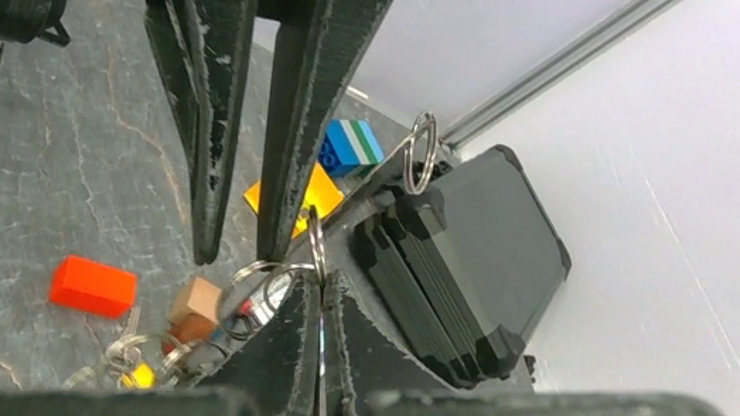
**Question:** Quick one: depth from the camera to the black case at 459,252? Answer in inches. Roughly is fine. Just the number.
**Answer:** 25

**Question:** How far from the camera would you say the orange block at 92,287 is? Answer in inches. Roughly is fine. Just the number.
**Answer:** 16

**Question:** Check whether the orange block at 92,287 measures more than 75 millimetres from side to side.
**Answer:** no

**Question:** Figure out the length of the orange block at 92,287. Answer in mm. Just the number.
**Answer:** 56

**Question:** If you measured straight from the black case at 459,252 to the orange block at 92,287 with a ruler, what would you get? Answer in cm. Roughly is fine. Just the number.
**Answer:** 36

